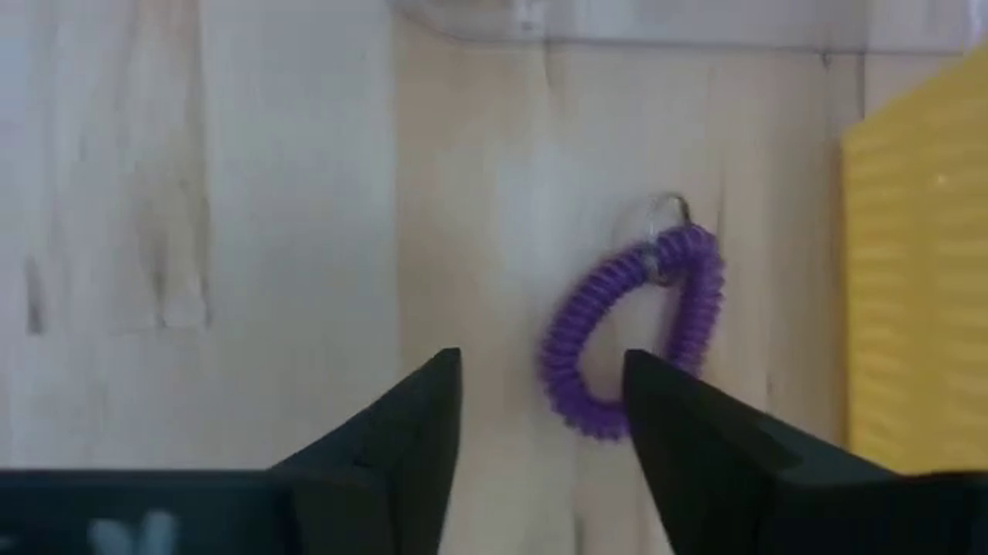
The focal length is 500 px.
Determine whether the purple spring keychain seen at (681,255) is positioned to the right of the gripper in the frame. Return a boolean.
true

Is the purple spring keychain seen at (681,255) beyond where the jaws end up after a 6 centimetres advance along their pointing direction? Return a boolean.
false

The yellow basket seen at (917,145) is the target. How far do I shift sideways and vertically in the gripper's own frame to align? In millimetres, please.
83 millimetres right, 45 millimetres up

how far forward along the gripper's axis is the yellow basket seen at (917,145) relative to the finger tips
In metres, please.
0.018 metres

